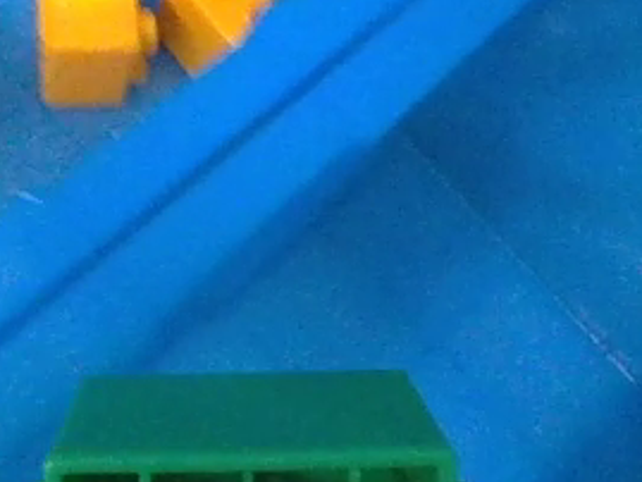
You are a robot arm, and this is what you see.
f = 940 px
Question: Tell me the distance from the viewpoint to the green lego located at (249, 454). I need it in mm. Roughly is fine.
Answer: about 73mm

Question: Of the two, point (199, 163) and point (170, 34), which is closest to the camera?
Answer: point (199, 163)

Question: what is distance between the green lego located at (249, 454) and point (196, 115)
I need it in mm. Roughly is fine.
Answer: about 52mm

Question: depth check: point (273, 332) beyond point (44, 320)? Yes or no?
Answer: yes

